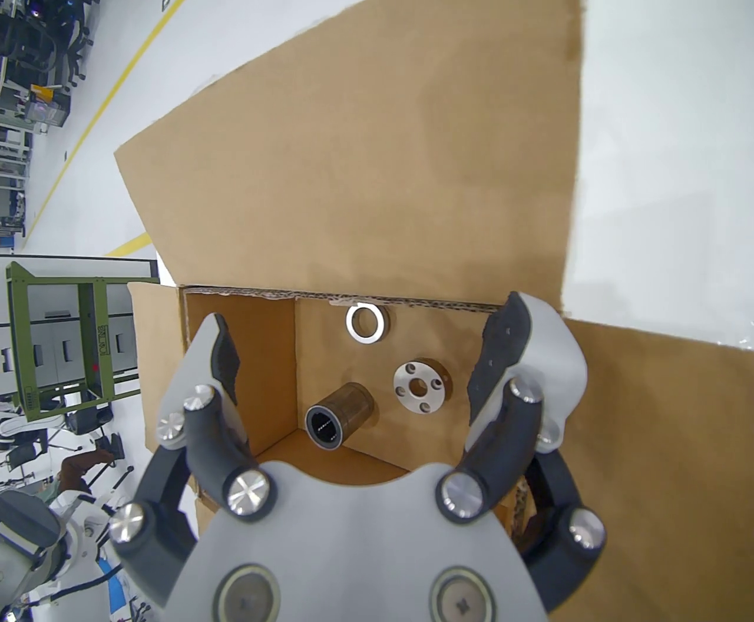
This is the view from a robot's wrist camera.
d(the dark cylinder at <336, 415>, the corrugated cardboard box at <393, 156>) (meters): 0.260
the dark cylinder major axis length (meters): 0.083
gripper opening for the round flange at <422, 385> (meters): 0.061
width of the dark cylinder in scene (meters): 0.047
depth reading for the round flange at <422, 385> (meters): 0.305
